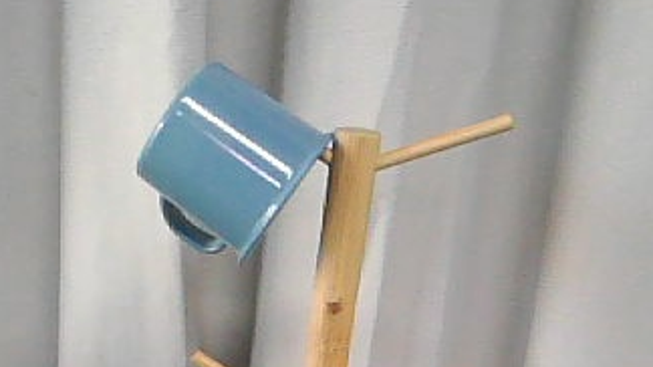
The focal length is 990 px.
Width-wise, the cup at (224, 158) comes in at 2.6 inches.
